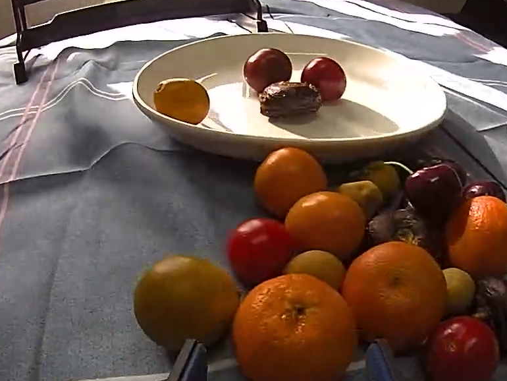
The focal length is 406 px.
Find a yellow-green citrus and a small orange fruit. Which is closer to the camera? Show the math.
Yellow-green citrus: pixel (185, 302), depth ≈ 14.4 cm
Small orange fruit: pixel (182, 99), depth ≈ 26.4 cm
Depths: 14.4 < 26.4
Answer: yellow-green citrus
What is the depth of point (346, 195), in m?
0.195
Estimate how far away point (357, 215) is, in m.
0.191
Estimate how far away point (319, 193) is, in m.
0.195
